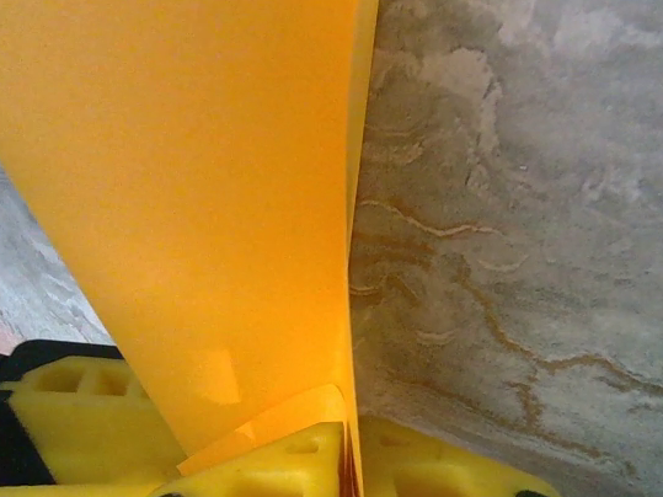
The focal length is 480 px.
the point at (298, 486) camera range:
7 cm
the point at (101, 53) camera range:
9 cm
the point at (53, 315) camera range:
24 cm
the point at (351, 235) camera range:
10 cm
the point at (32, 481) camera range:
12 cm
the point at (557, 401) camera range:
8 cm
